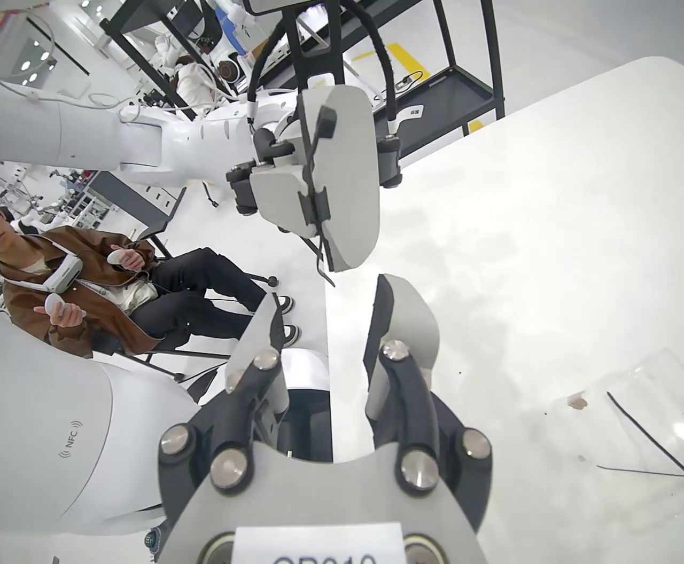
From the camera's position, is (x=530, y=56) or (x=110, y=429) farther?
(x=530, y=56)

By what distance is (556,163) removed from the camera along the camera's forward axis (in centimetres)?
30.9

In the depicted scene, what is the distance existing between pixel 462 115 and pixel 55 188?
14.521ft

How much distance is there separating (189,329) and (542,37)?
2.481 m

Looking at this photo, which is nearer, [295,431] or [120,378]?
[120,378]

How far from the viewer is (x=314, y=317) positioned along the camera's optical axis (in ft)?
3.912

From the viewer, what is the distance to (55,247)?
3.041 feet

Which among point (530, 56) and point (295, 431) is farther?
point (530, 56)

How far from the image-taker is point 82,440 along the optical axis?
284 mm

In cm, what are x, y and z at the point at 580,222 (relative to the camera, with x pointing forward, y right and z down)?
(26.5, 28.5, -7.3)

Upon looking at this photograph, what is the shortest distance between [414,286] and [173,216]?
10.389 feet

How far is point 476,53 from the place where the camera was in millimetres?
1550

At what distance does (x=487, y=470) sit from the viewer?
0.065m

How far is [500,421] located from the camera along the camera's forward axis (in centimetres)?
23.0

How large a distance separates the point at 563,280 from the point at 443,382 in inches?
6.54

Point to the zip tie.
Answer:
(319,261)

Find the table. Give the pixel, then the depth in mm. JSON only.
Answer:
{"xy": [534, 187], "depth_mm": 310}

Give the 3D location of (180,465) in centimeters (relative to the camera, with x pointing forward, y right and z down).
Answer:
(6.6, -3.7, 4.5)

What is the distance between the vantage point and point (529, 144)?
1.114ft
